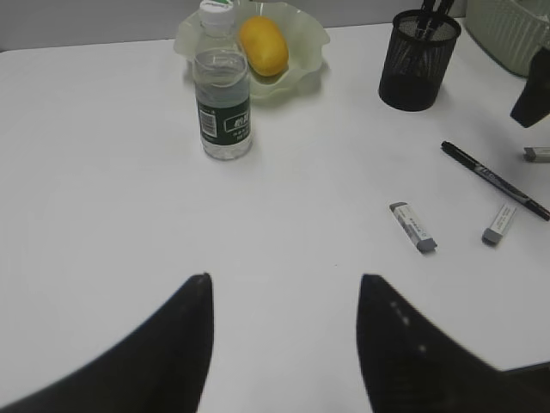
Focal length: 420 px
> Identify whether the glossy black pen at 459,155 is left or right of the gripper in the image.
right
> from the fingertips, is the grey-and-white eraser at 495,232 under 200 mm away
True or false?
false
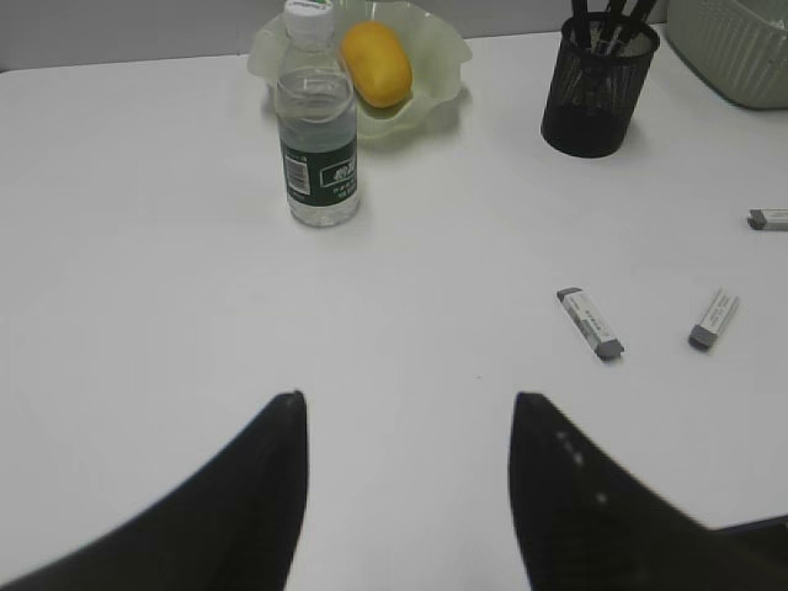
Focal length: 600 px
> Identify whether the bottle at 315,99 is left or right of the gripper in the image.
left
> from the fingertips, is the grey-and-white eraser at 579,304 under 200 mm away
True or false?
false
